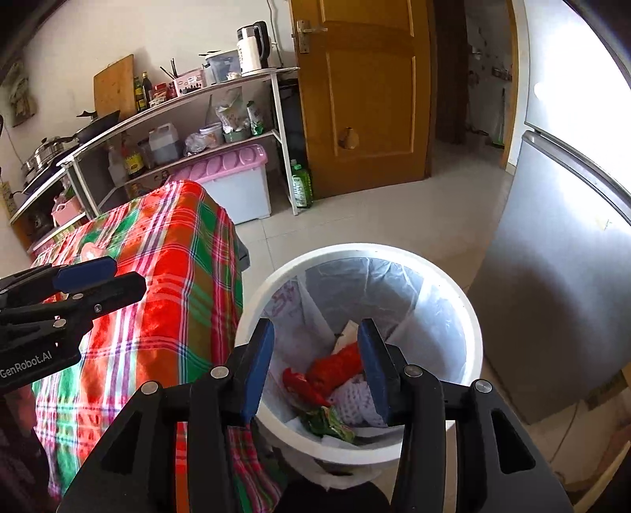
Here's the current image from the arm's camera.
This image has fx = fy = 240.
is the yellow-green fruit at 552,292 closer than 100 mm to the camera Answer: No yellow-green fruit in view.
So which is further, the white bin at 469,315 or the surface at 124,259? Answer: The surface at 124,259.
